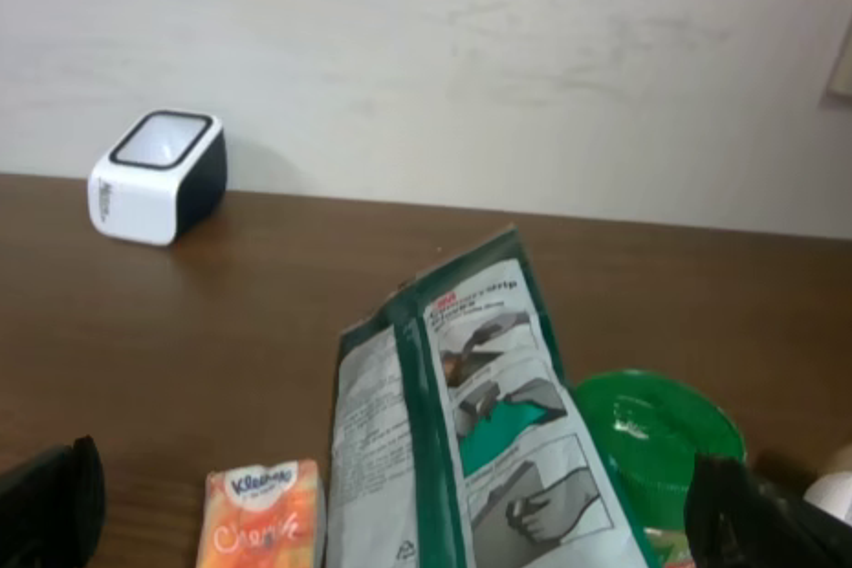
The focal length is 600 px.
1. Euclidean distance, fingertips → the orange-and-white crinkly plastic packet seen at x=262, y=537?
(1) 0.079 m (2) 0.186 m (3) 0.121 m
2
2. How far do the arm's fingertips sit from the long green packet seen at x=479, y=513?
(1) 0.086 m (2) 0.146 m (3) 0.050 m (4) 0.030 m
2
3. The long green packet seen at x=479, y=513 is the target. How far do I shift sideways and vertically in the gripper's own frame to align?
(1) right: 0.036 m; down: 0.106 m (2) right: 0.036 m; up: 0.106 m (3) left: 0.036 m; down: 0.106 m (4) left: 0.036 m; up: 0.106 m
1
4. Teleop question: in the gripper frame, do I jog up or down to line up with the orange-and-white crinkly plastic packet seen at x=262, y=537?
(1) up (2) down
2
